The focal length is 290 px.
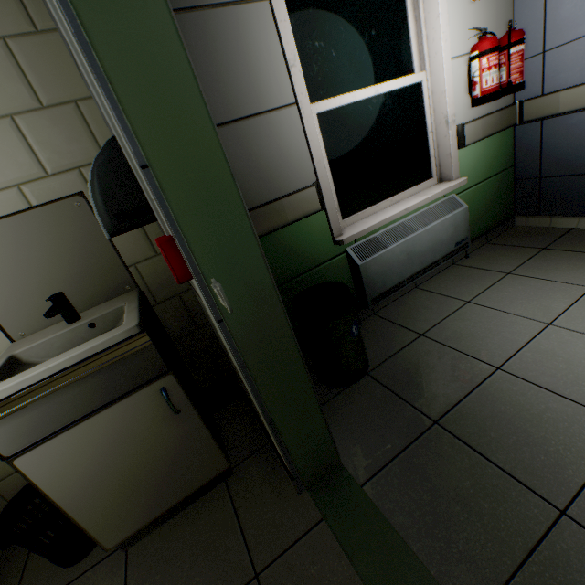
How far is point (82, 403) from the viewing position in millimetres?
1077

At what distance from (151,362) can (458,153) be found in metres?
2.76

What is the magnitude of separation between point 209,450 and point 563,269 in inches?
106

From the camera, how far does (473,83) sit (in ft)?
7.32

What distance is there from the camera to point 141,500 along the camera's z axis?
1.28 m

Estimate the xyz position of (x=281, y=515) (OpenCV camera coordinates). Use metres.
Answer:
(-0.05, 0.97, 1.28)

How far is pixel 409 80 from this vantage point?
7.20ft

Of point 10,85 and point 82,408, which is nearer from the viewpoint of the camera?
point 82,408

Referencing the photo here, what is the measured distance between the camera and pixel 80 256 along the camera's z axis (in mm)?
1440

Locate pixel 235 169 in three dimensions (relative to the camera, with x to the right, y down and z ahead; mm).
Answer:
(-328, -707, 1682)

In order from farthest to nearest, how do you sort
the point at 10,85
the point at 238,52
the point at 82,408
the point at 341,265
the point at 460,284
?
the point at 460,284 > the point at 341,265 > the point at 238,52 > the point at 10,85 > the point at 82,408

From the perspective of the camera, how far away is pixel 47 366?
0.98m

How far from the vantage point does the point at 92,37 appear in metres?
0.64

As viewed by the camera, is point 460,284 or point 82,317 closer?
point 82,317

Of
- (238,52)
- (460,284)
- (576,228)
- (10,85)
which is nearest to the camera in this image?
(10,85)

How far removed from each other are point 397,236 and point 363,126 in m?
0.84

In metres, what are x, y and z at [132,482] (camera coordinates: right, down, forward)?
(-0.68, 0.81, 1.24)

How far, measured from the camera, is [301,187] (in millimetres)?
1894

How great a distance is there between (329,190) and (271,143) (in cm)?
48

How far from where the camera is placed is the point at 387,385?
5.67 feet

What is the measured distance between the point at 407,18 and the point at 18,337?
3.18 metres

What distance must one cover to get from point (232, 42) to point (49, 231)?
1.32 m

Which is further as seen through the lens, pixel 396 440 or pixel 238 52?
pixel 238 52
